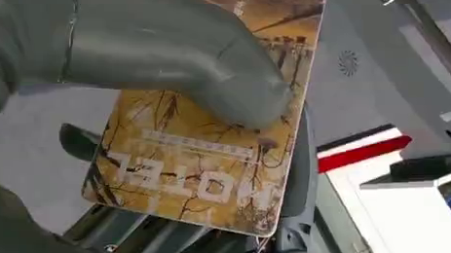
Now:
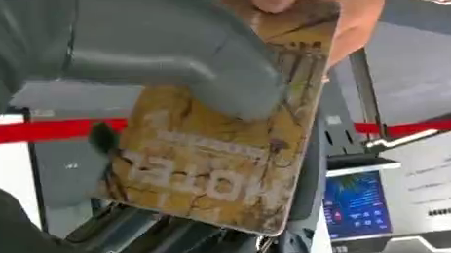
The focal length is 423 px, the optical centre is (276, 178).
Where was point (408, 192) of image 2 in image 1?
out of view
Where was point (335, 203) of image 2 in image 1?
out of view
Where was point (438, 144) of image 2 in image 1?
out of view
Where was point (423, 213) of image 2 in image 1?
out of view
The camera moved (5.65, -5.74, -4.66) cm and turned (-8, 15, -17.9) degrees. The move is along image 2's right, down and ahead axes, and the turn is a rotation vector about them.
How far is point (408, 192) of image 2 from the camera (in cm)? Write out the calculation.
Match in image 1: out of view, so can't triangulate
Depth ≈ 778.1 cm
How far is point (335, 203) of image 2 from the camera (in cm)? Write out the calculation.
Match in image 1: out of view, so can't triangulate
Depth ≈ 838.7 cm
